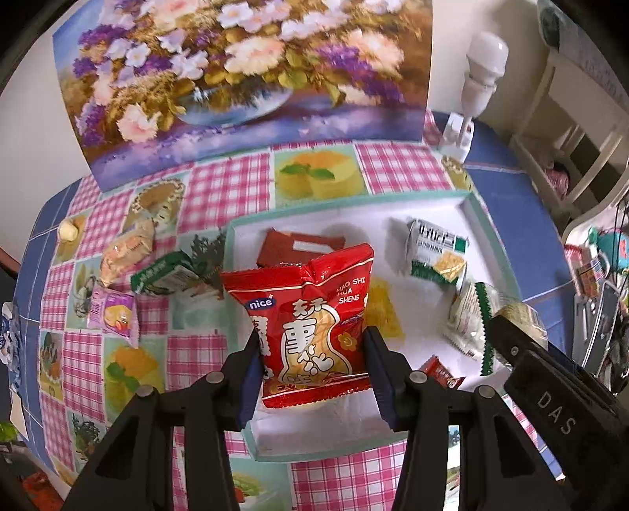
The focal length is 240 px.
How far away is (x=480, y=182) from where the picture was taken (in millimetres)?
288

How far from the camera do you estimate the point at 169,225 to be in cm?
27.4

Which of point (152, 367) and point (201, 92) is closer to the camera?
point (152, 367)

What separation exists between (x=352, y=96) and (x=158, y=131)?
289 mm

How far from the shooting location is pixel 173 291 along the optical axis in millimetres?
236

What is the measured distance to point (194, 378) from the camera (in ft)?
0.66

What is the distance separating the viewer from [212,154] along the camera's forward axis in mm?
316

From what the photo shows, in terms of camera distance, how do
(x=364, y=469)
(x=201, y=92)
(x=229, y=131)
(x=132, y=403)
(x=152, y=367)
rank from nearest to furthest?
(x=132, y=403) < (x=364, y=469) < (x=152, y=367) < (x=201, y=92) < (x=229, y=131)

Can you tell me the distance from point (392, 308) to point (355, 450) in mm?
119

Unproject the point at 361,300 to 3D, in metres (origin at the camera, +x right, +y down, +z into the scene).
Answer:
(0.021, 0.013, 0.102)

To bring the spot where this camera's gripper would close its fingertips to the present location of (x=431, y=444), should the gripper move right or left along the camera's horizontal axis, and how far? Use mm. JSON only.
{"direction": "right", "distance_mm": 31}

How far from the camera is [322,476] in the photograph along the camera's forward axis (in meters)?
0.16

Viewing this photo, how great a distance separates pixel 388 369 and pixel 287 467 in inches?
6.91

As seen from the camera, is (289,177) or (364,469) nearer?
(364,469)

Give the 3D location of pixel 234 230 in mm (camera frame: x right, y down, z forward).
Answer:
(-82, -41, 241)

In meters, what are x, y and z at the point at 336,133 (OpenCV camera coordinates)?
(0.034, -0.198, 0.310)

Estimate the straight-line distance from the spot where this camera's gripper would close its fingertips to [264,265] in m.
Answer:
0.10

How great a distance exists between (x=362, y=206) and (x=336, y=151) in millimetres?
117

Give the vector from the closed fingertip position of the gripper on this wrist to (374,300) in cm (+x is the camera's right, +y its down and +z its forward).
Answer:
(4.7, -1.2, 4.8)

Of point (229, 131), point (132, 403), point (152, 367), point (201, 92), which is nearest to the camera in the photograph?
point (132, 403)

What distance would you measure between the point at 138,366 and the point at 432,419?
0.28m

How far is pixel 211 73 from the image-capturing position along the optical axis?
0.712 ft

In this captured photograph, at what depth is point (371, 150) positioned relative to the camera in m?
0.31

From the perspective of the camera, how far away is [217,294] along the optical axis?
0.774ft

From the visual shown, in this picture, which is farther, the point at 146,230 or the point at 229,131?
the point at 229,131

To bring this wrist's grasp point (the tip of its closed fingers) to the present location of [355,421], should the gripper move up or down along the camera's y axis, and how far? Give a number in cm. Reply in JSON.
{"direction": "down", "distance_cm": 9.9}

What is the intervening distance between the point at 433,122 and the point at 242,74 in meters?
0.33
